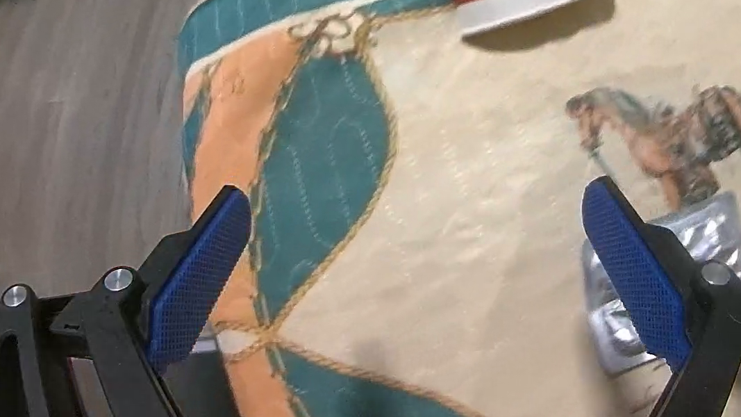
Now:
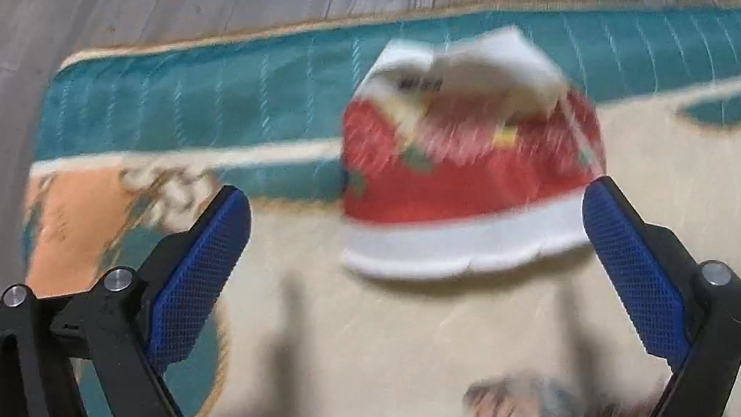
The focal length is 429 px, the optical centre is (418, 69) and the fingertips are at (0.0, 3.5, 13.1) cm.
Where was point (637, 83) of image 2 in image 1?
out of view
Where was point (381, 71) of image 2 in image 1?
out of view
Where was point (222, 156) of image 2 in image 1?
out of view
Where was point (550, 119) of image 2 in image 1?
out of view
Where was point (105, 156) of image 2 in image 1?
[272, 25]
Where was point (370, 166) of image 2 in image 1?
out of view
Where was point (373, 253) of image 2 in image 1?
[481, 20]
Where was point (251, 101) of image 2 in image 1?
out of view
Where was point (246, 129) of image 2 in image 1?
out of view
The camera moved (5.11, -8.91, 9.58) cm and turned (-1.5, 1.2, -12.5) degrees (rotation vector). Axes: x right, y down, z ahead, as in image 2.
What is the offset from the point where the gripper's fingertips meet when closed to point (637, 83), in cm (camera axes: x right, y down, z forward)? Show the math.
Match in image 1: out of view, so can't triangulate
Depth by eye ≈ 17.4 cm
Right of the camera ≈ 9.8 cm
Down from the camera ≈ 0.6 cm
From the fingertips = (right, down, depth) − fingertips = (9.8, 0.6, 17.4) − (0.0, 3.5, 13.1) = (9.8, -2.9, 4.3) cm
Would closing now pinch that exact spot? no
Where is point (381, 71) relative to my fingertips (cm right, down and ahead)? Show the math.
Match in image 1: out of view, so can't triangulate
Depth by eye ≈ 13.6 cm
Right of the camera = (x − centre x) × depth / focal length = (381 − 418) × 13.6 / 429 = -1.2 cm
Down from the camera = (y − centre y) × depth / focal length = (71 − 69) × 13.6 / 429 = 0.1 cm
From the fingertips = (right, down, depth) − fingertips = (-1.2, 0.1, 13.6) − (0.0, 3.5, 13.1) = (-1.2, -3.4, 0.5) cm
Would closing now pinch that exact spot? no
